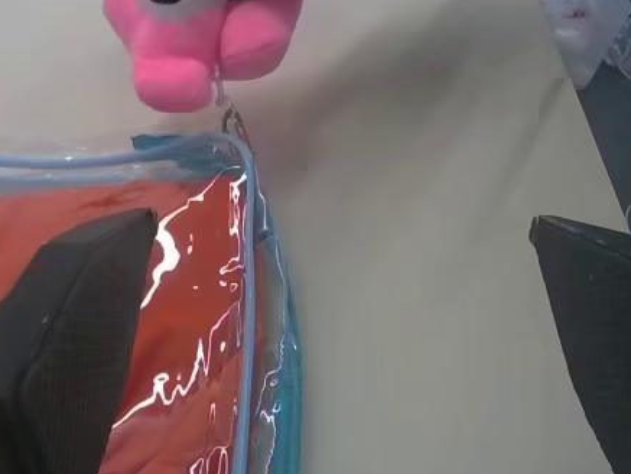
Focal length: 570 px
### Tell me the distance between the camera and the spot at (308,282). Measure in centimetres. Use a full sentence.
The range from the camera to the spot at (308,282) is 25 centimetres.

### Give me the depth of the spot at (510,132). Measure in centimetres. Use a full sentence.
Measured from the camera, the spot at (510,132) is 30 centimetres away.

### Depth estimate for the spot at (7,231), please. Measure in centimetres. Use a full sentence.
The spot at (7,231) appears at a camera distance of 27 centimetres.

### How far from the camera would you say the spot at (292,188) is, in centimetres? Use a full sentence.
The spot at (292,188) lies at roughly 28 centimetres from the camera.

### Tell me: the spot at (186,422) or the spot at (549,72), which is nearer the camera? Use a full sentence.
In the depth comparison of the spot at (186,422) and the spot at (549,72), the closer one is the spot at (186,422).

